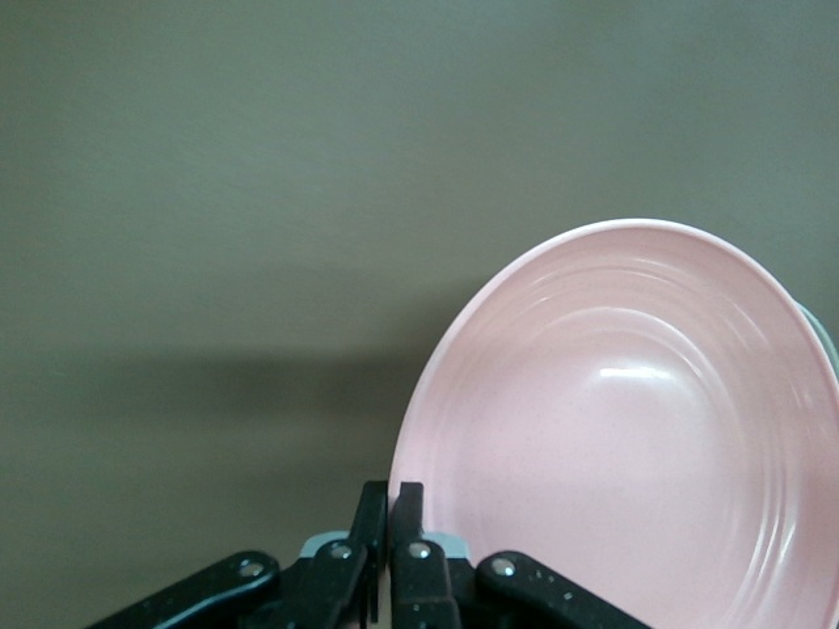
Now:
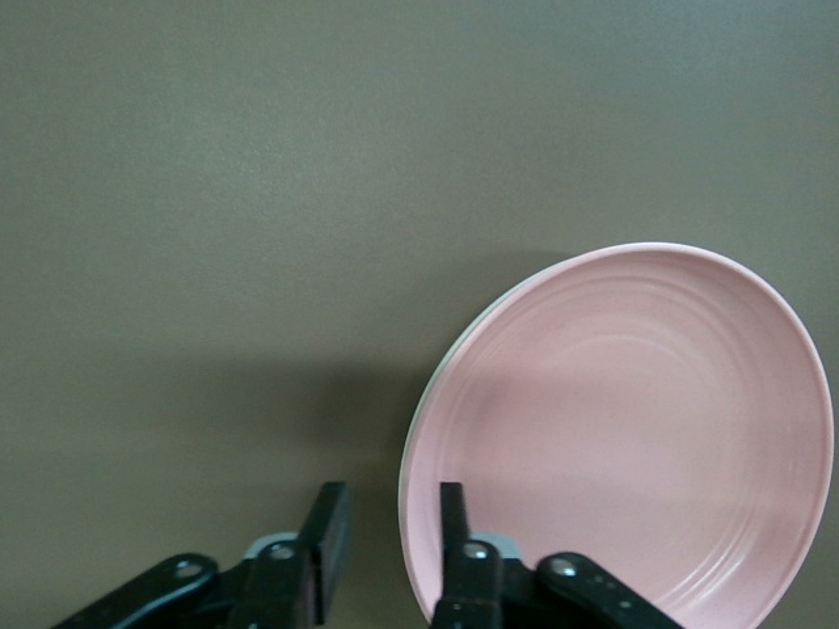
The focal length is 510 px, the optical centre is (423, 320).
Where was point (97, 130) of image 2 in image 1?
[367, 248]
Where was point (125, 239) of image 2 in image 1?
[389, 322]
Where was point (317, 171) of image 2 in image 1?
[509, 257]
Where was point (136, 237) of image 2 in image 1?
[397, 320]
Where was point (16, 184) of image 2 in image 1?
[318, 293]
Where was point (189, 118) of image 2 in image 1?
[425, 232]
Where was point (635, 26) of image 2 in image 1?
[702, 128]
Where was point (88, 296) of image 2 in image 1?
[368, 365]
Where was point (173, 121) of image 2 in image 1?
[415, 235]
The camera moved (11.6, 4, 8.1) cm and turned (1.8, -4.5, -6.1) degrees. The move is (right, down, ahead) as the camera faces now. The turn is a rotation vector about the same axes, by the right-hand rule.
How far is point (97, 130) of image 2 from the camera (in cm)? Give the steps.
Same point in image 1: (367, 248)
Lens distortion: small
With the camera's turn undone = (367, 248) rotated by (-1.8, 4.5, 6.1) degrees = (414, 261)
Disparity in x = 414 - 97 = 317 px
Pixels from centre = 414 - 423 = -9 px
Depth = (focal length × move right - pixels from centre × move ahead) / disparity = (510 × 11.6 - (-9) × 8.1) / 317 = (5916 - (-72.9)) / 317 = 5988.9 / 317 = 18.9 cm
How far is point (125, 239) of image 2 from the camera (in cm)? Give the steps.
Same point in image 1: (389, 322)
Lens distortion: small
With the camera's turn undone = (389, 322) rotated by (-1.8, 4.5, 6.1) degrees = (428, 336)
Disparity in x = 428 - 125 = 303 px
Pixels from centre = 428 - 423 = 5 px
Depth = (focal length × move right - pixels from centre × move ahead) / disparity = (510 × 11.6 - 5 × 8.1) / 303 = (5916 - 40.5) / 303 = 5875.5 / 303 = 19.4 cm
